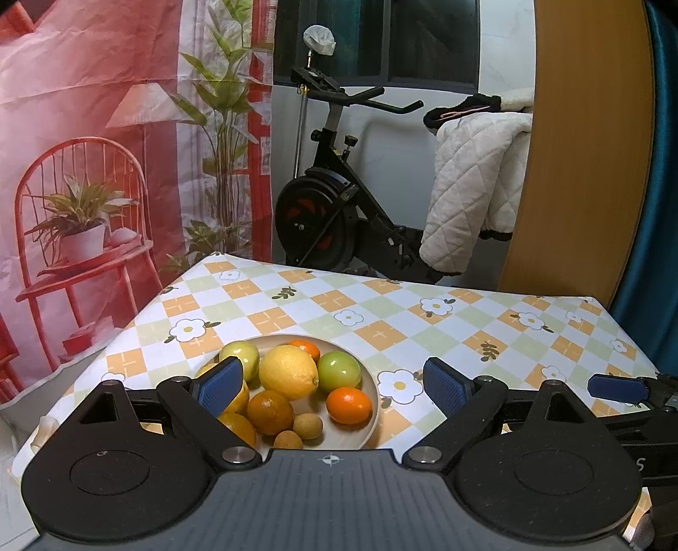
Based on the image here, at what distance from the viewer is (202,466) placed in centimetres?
5.4

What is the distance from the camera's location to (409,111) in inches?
45.99

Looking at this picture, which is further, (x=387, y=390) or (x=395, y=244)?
(x=395, y=244)

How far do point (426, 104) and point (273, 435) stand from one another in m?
1.357

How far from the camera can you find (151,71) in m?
0.616

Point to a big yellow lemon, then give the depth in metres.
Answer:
(289, 372), 0.292 metres

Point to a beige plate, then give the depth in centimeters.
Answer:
[373, 407], 30.4 centimeters

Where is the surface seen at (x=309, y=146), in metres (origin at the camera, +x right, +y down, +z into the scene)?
(-0.115, -0.752, 1.572)

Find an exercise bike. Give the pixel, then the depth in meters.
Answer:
(335, 212), 1.297 meters

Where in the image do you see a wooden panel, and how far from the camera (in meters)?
(585,148), 0.475 meters

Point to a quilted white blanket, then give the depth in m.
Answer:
(470, 187), 0.785 m

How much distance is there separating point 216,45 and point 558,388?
1111 mm

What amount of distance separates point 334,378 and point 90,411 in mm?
262

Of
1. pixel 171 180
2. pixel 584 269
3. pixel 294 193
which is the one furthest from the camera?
pixel 294 193

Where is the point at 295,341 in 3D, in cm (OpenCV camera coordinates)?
(-4.2, 6.3, 36.5)

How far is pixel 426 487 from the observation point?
5.0 centimetres

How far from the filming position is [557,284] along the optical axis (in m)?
0.633

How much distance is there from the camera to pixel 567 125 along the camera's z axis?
1.582 feet

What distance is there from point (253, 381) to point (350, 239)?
3.507ft

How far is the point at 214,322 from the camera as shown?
442mm

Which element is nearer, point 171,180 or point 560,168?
point 560,168

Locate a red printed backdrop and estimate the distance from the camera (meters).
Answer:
[106, 148], 0.619 meters

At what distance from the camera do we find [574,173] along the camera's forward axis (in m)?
0.514
